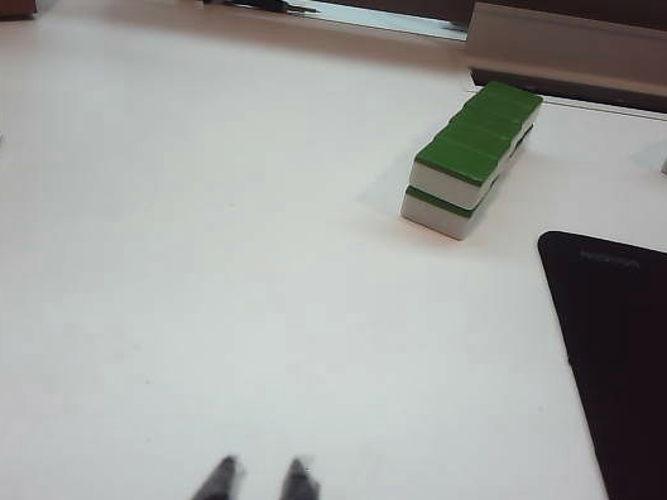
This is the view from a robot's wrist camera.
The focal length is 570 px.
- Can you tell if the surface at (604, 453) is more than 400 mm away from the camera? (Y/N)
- N
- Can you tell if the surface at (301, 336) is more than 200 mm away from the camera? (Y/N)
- Y
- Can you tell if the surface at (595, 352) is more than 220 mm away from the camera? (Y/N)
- Y
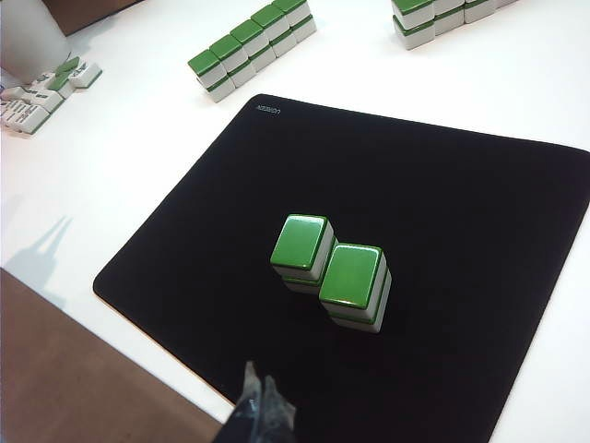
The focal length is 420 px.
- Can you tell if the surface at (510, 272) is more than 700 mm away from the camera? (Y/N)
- N
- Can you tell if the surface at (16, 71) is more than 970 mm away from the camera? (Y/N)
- N
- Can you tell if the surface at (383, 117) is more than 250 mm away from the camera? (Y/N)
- Y
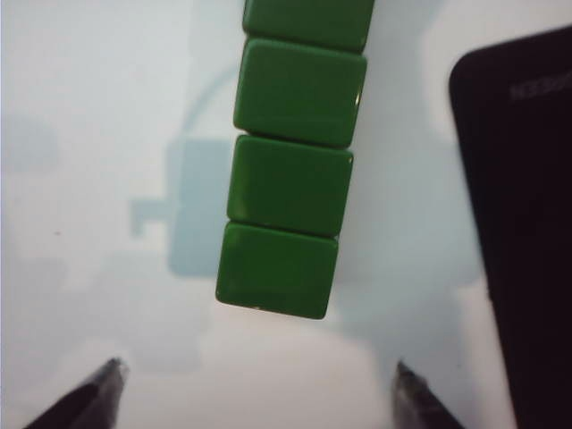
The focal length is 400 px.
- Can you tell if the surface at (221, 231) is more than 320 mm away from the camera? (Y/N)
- N
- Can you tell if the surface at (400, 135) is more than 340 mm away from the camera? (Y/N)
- N
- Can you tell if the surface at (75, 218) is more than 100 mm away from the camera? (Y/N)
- Y
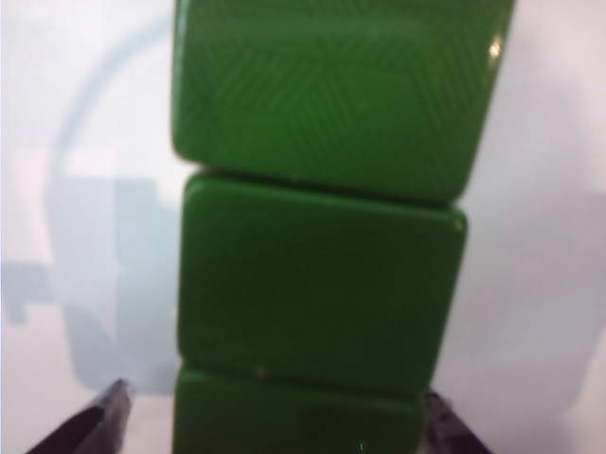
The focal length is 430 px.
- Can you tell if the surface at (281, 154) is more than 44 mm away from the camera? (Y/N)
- Y
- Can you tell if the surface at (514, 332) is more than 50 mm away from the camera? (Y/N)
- Y
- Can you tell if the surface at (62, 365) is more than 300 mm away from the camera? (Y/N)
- N
